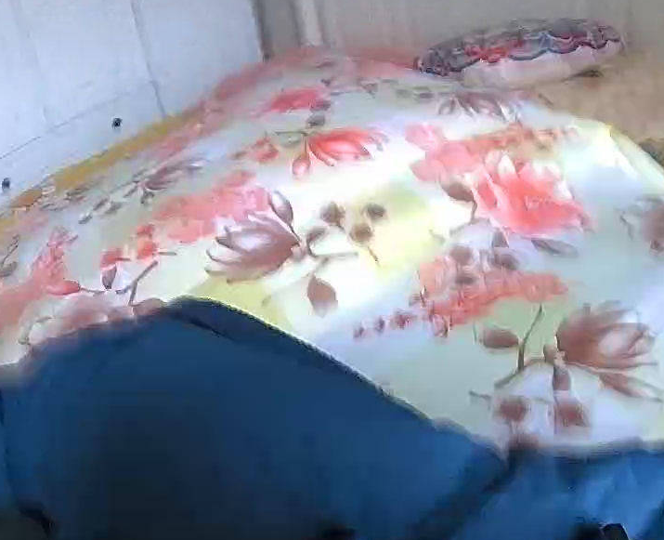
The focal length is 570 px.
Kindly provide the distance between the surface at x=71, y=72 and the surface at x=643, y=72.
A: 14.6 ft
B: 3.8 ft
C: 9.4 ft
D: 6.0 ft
D

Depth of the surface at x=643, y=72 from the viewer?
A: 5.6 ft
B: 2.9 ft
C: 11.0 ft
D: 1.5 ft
B

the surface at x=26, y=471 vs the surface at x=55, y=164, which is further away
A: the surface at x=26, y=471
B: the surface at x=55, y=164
B

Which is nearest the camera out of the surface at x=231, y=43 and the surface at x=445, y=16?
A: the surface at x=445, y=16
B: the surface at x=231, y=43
A

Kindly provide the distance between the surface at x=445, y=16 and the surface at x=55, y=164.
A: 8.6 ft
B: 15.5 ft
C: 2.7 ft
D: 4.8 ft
D

